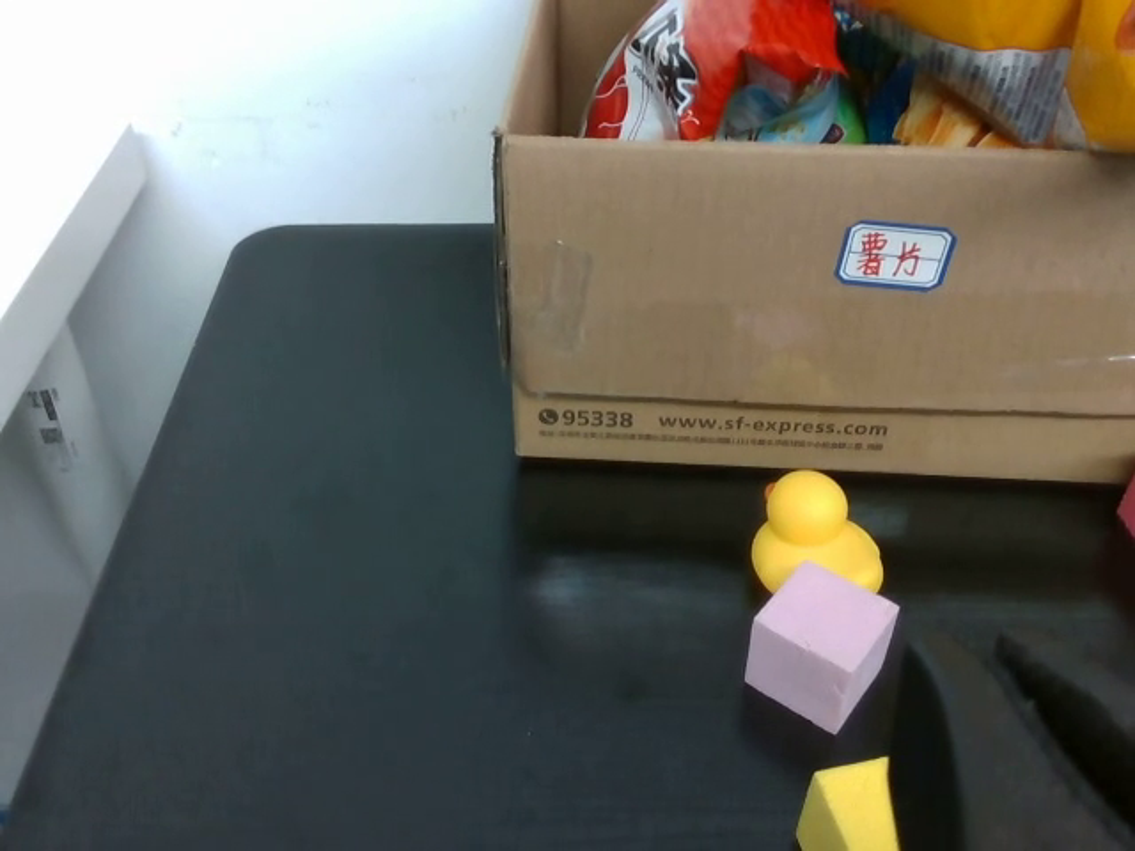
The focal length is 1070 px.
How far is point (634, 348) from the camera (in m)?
0.434
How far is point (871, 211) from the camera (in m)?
0.386
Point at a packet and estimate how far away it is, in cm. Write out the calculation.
Position in the image: (667, 80)
Endpoints: (603, 70), (841, 70)
Size in pixels = 841 − 603 = 238 px
Actual size ≈ 10.0 cm
Distance = focal length × actual size / size in pixels = 1070 × 10.0 / 238 = 45.0 cm
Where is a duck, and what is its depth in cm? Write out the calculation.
Position in the image: (809, 527)
Endpoints: (758, 530), (864, 530)
Size in pixels = 864 − 758 = 106 px
Actual size ≈ 4.1 cm
Distance = focal length × actual size / size in pixels = 1070 × 4.1 / 106 = 41.4 cm
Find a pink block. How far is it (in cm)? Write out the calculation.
Position in the image: (821, 633)
Endpoints: (782, 703), (853, 583)
Size in pixels = √((853 − 782)² + (703 − 583)²) = 139 px
Actual size ≈ 4.9 cm
Distance = focal length × actual size / size in pixels = 1070 × 4.9 / 139 = 37.7 cm
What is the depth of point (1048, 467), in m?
0.467
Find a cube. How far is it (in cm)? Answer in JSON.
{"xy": [848, 816], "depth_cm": 31.3}
